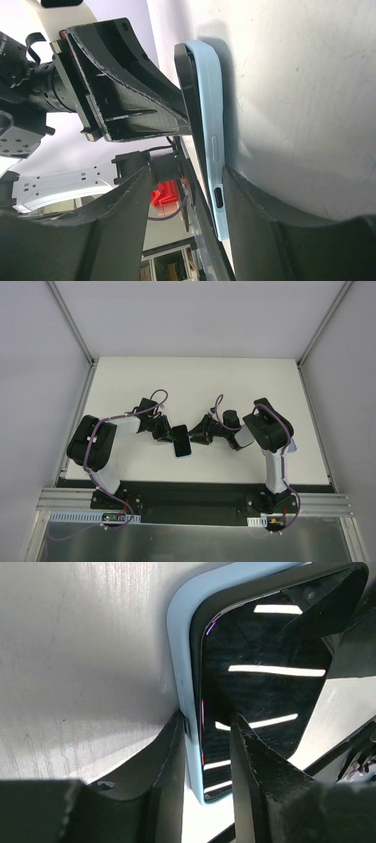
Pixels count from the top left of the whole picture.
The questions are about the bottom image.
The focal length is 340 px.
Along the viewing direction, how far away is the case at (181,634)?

0.105 metres

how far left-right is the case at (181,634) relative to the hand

left: 0.008 metres

